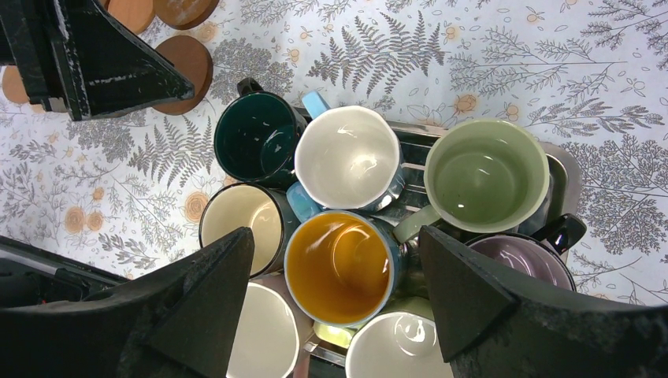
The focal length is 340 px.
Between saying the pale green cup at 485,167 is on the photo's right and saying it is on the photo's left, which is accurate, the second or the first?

The first

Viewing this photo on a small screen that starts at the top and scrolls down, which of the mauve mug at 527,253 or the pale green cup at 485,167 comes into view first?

The pale green cup

